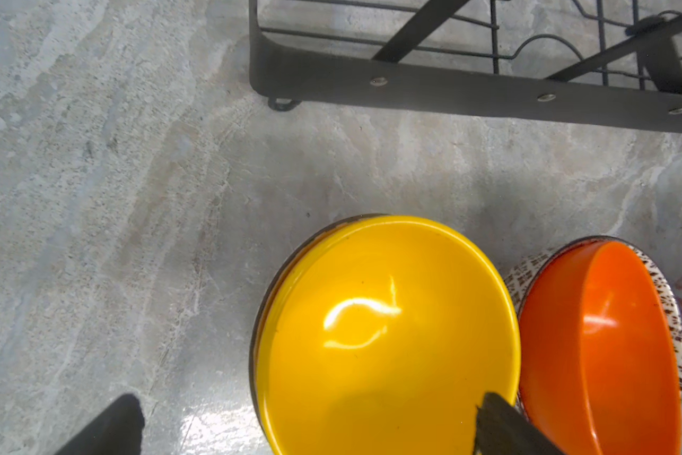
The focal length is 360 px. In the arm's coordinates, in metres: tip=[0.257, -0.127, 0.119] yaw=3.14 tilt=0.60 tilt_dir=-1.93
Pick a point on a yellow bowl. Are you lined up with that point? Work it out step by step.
Yellow bowl: pixel (387, 337)
Where the gripper would land if lowered vertically: (280, 363)
Gap right in the picture: about 0.061 m
Gap up in the picture: about -0.003 m
Picture right, in the arm's axes = (cos(yaw), sin(yaw)) = (cos(3.14), sin(3.14)) = (-1.000, 0.002)
Picture up, in the arm's axes = (-sin(yaw), cos(yaw)) = (-0.002, -1.000)
Move = gap right * picture right + gap up * picture up = 0.061 * (-1.000, 0.002) + (-0.003) * (-0.002, -1.000) = (-0.061, 0.003) m
Goal = tip + move = (0.257, -0.127) + (-0.061, 0.003) = (0.196, -0.124) m
Length of the move = sqrt((-0.061)^2 + 0.003^2) = 0.061 m
Lined up (within 0.02 m)? 0.061 >= 0.02, so no
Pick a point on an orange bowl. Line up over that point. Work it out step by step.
Orange bowl: pixel (599, 379)
Where the gripper would land if lowered vertically: (280, 363)
Gap right in the picture: about 0.196 m
Gap up in the picture: about -0.034 m
Picture right, in the arm's axes = (cos(yaw), sin(yaw)) = (cos(3.14), sin(3.14)) = (-1.000, 0.002)
Picture up, in the arm's axes = (-sin(yaw), cos(yaw)) = (-0.002, -1.000)
Move = gap right * picture right + gap up * picture up = 0.196 * (-1.000, 0.002) + (-0.034) * (-0.002, -1.000) = (-0.196, 0.034) m
Goal = tip + move = (0.257, -0.127) + (-0.196, 0.034) = (0.061, -0.093) m
Length of the move = sqrt((-0.196)^2 + 0.034^2) = 0.199 m
Lined up to begin with (within 0.02 m)? 0.199 >= 0.02, so no
